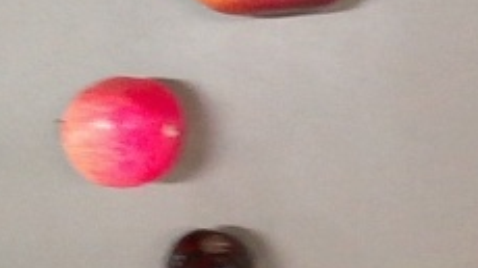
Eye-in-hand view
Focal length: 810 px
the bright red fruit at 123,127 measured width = 0.08 m.
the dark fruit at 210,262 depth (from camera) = 0.54 m.
